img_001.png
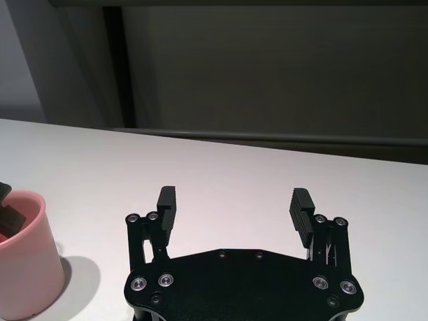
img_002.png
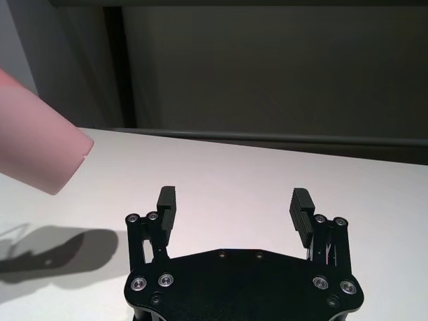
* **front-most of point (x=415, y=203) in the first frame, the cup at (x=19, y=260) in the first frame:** The cup at (x=19, y=260) in the first frame.
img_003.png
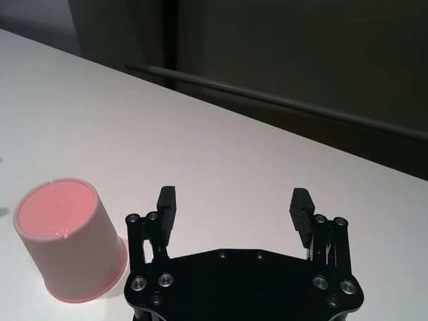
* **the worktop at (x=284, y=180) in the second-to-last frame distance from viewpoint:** 37.8 cm.
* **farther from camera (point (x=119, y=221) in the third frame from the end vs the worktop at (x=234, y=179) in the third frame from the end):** The worktop at (x=234, y=179) in the third frame from the end.
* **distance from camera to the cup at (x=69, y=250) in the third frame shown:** 17.7 cm.
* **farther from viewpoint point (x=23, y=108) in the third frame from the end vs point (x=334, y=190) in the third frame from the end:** Point (x=23, y=108) in the third frame from the end.
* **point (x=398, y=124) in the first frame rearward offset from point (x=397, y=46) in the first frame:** 11.7 cm.
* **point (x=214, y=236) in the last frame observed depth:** 27.2 cm.
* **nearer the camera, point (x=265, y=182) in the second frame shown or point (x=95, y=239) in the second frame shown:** Point (x=95, y=239) in the second frame shown.
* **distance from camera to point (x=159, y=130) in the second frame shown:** 81.6 cm.
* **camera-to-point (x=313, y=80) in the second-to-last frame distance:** 84.6 cm.
